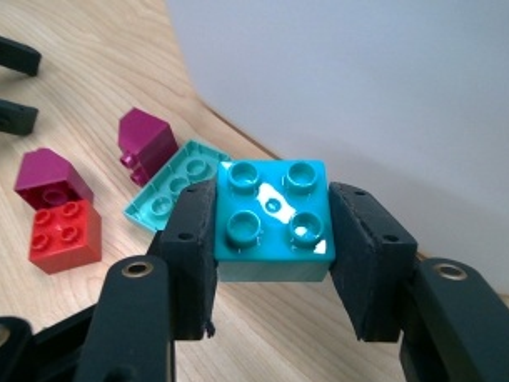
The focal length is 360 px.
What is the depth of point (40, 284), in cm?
19.9
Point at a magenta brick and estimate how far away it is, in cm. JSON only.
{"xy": [50, 185], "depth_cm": 20.8}
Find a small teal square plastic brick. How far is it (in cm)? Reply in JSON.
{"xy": [274, 241], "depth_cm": 9.9}
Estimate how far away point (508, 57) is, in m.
0.086
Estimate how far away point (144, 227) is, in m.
0.199
